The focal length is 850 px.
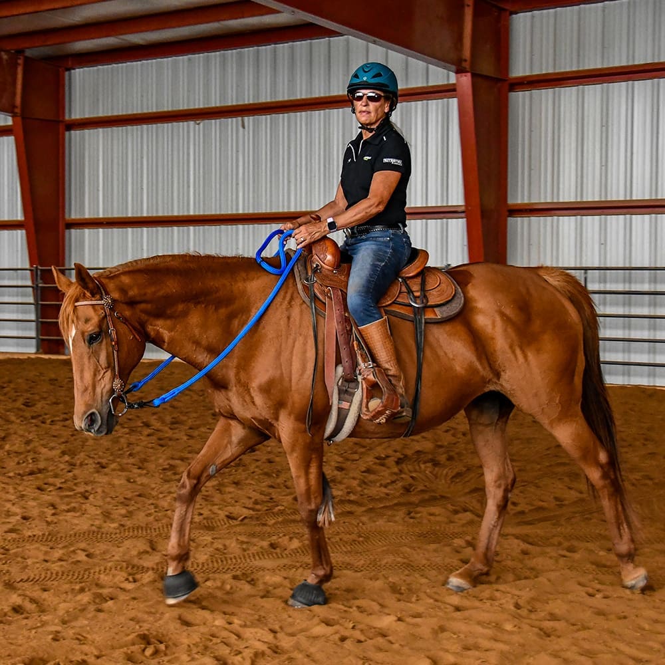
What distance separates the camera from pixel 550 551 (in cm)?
474

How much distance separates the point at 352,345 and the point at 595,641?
5.38ft

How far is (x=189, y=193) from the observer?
46.0 feet

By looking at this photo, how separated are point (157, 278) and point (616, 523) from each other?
8.49 ft

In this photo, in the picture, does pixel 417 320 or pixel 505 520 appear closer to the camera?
pixel 417 320

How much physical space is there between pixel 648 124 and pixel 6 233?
11.1 m

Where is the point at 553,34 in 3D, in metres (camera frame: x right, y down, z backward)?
(2.88, -3.89, -11.06)

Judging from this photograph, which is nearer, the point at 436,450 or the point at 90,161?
the point at 436,450

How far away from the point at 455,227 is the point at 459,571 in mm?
8249

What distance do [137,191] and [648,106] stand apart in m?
8.24

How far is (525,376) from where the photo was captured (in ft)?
14.2

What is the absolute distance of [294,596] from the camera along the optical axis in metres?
3.94

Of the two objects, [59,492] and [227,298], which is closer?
[227,298]

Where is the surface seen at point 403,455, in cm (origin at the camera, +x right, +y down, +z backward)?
(60, 105, -720)

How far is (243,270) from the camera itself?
414 cm

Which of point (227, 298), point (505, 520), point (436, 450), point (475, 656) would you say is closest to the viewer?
point (475, 656)

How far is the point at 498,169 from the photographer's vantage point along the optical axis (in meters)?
11.4

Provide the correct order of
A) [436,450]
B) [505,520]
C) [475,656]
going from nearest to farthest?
[475,656], [505,520], [436,450]

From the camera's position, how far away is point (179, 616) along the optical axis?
3.79m

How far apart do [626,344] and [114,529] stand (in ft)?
25.4

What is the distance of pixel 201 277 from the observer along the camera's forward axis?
4.01 metres

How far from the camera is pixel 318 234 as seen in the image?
13.3 feet

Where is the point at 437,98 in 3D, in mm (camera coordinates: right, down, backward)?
(1483, -3298, -11938)
